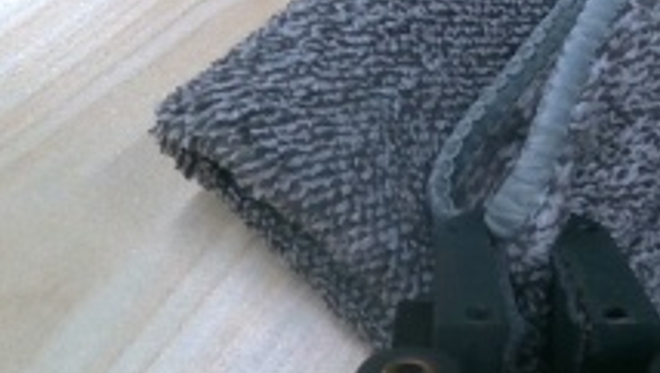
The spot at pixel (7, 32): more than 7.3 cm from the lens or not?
yes
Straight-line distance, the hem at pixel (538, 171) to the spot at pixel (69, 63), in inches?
Close to 3.9 in.
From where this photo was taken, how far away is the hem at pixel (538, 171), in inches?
Around 3.7 in.
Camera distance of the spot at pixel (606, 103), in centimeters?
The camera is 10.5 cm from the spot at pixel (606, 103).
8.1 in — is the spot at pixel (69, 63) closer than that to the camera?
yes
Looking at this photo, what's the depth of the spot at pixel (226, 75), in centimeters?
10.2 cm, roughly.
